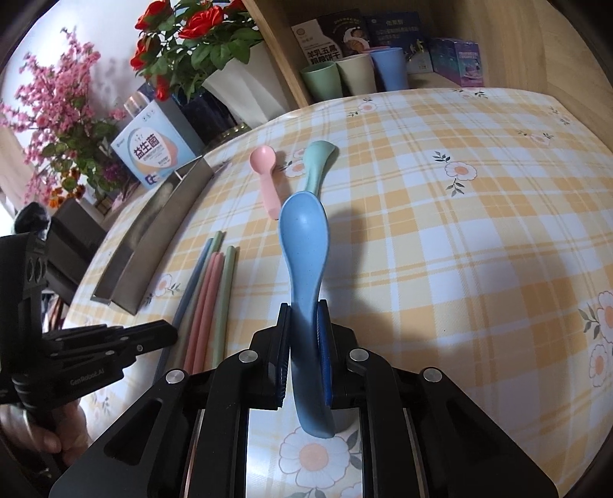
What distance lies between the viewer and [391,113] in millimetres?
284

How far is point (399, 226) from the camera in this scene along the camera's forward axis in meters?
0.159

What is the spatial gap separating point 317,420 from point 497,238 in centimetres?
15.3

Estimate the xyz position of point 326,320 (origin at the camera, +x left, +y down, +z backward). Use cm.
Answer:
(-1.1, 2.9, -10.2)

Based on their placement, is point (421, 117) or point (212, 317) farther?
point (421, 117)

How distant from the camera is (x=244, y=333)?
15.6 centimetres

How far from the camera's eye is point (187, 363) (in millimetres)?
154

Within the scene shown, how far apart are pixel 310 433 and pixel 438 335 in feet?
0.270

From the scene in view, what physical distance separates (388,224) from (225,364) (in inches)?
5.55

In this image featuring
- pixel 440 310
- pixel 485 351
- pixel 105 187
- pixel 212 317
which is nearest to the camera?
pixel 485 351

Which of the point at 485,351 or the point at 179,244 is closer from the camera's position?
the point at 485,351

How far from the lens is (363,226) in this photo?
173 millimetres

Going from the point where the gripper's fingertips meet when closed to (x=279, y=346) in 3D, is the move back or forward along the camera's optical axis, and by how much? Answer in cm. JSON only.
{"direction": "back", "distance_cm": 4.3}

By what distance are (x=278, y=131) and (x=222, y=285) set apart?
30.1 cm

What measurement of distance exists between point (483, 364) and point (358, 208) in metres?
0.147

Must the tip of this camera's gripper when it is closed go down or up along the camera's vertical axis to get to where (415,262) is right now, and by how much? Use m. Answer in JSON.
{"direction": "up", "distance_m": 0.031}

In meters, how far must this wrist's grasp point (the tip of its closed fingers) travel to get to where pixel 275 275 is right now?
0.058

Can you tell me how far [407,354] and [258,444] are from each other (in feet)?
0.321

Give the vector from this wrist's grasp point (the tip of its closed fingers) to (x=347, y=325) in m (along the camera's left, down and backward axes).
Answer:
(-0.025, 0.005, -0.002)

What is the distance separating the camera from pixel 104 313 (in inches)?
10.59

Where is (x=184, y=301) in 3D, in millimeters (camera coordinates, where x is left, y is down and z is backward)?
(110, 43, -198)

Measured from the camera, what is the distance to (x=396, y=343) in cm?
11.2

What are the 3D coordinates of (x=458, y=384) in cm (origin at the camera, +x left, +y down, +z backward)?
(-7.6, 6.3, -8.4)

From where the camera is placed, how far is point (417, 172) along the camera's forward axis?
0.185 meters

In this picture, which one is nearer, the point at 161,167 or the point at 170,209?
the point at 170,209

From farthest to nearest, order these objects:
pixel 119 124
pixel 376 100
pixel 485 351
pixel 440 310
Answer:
1. pixel 119 124
2. pixel 376 100
3. pixel 440 310
4. pixel 485 351

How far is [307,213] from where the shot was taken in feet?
0.490
